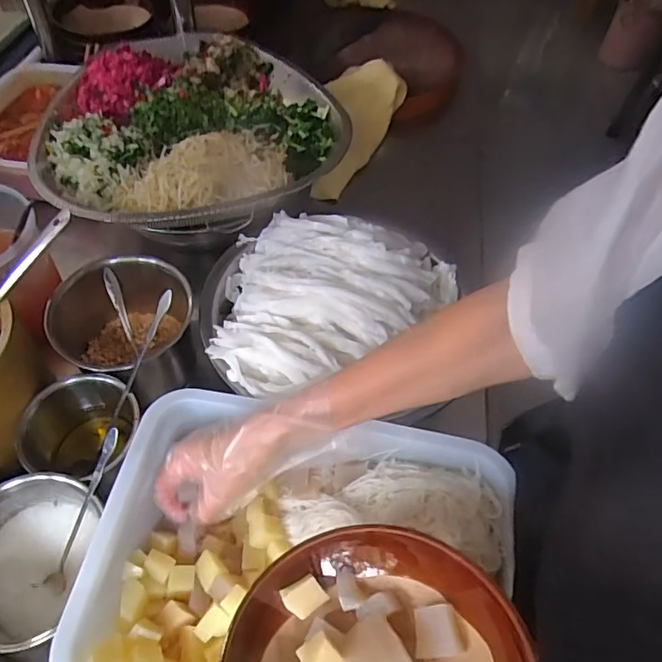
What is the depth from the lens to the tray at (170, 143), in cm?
66.6
